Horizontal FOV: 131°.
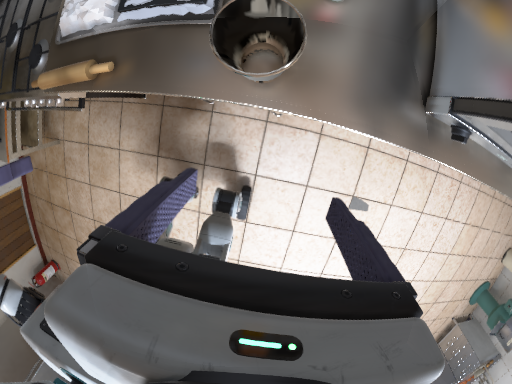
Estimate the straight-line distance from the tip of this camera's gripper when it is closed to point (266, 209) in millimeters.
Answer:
1246

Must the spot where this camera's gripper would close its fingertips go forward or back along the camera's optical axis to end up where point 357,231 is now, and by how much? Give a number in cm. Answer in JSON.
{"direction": "back", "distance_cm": 6.3}

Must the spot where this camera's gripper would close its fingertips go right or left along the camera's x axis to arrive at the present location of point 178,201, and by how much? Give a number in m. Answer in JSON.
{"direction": "left", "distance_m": 0.065}

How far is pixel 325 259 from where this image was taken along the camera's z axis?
1567mm

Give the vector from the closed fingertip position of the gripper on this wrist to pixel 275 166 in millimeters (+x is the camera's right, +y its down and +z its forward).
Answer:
(111, -157, 1136)

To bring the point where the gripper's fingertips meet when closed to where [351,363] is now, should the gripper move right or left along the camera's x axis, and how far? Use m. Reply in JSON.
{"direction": "right", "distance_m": 0.018}

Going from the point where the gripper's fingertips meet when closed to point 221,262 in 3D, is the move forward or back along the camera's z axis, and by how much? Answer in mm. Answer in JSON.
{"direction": "back", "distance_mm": 132}

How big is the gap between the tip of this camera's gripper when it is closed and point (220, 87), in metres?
0.28

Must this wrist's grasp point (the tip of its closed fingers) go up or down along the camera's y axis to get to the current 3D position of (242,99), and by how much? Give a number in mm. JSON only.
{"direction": "up", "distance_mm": 176}

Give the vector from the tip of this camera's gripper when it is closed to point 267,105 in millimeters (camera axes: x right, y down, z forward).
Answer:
(14, -164, 188)

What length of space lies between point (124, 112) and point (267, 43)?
1.31m

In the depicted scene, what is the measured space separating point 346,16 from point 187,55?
324 mm

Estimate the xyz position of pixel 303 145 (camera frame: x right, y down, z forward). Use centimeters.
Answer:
(28.2, -27.6, 128.9)

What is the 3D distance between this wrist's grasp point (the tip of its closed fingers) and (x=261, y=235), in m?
1.34

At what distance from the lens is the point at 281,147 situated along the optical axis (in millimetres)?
1301

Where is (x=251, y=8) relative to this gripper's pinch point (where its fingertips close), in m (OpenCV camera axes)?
(-0.013, -0.241, 0.014)

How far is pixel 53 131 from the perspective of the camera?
4.334ft

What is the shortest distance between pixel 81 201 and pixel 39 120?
31.23 inches

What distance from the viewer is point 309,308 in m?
0.06

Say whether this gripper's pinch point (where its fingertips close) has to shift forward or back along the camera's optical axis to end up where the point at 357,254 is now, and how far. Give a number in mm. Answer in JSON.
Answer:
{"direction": "back", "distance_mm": 75}
